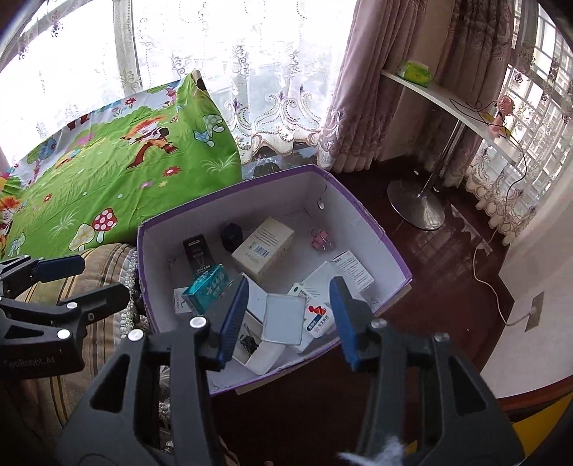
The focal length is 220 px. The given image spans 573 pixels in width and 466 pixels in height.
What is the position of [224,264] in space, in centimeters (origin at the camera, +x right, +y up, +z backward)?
(-10.7, -6.8, -34.7)

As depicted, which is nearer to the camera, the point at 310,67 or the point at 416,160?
the point at 310,67

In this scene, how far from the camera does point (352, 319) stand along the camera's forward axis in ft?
0.258

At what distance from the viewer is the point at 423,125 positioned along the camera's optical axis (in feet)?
4.069

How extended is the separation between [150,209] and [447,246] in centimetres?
144.7

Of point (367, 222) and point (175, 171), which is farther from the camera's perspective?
point (175, 171)

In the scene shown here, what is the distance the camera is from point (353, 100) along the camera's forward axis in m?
0.842

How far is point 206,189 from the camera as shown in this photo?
0.319 m

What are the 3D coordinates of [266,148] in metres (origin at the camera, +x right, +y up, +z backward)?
(-0.130, 0.403, -1.152)

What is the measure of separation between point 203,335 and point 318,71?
1.055 metres

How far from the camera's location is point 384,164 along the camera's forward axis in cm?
140.2

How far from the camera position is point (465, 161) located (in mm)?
1083

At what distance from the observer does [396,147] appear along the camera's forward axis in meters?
1.320

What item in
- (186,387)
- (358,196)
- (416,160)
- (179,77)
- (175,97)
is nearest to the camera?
(186,387)

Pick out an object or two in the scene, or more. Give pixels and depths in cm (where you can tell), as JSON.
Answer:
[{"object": "green cartoon-print sheet", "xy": [118, 172], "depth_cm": 34.1}, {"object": "teal carton", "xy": [208, 289], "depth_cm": 24.7}, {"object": "black carton", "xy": [197, 256], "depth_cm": 31.9}, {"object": "cable", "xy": [487, 283]}, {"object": "metal stand", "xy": [419, 204], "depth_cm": 121.1}, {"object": "pink binder clip", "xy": [322, 241], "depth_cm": 38.1}]

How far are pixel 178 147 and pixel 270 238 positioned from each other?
27.3 centimetres

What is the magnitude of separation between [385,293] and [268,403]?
2.230ft

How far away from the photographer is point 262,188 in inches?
13.66
